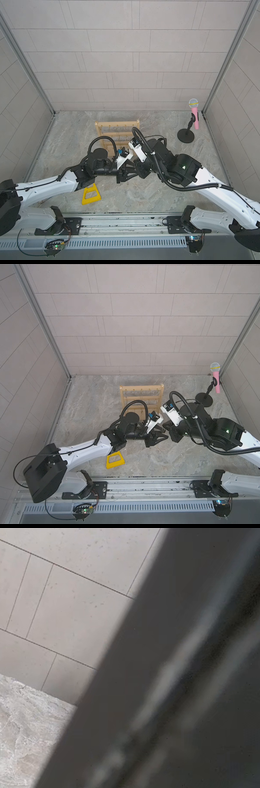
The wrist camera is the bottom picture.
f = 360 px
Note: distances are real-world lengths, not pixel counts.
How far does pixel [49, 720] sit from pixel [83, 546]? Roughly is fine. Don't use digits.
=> Nine inches.
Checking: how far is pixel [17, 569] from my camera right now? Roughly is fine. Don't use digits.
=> Twenty-two inches.
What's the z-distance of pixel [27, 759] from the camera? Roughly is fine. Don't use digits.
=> Seventeen inches.
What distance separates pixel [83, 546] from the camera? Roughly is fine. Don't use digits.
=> Twenty-two inches.
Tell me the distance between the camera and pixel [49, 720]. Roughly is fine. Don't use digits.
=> Twenty-one inches.
